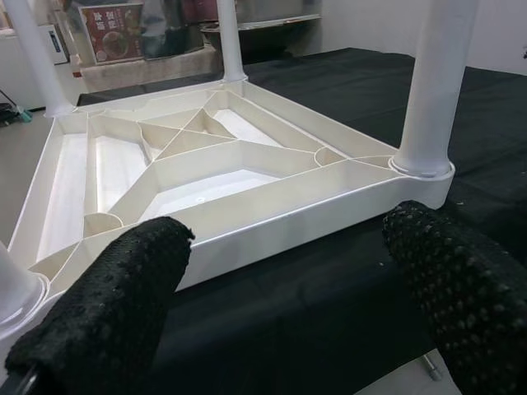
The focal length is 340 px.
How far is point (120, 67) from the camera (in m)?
1.301
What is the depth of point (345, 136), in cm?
40.7
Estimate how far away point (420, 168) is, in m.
0.287
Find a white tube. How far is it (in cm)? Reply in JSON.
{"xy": [422, 156], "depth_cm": 28.9}
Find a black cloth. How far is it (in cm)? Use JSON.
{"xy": [266, 336], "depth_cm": 21.0}
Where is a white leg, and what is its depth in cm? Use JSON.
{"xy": [233, 65], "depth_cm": 69.6}
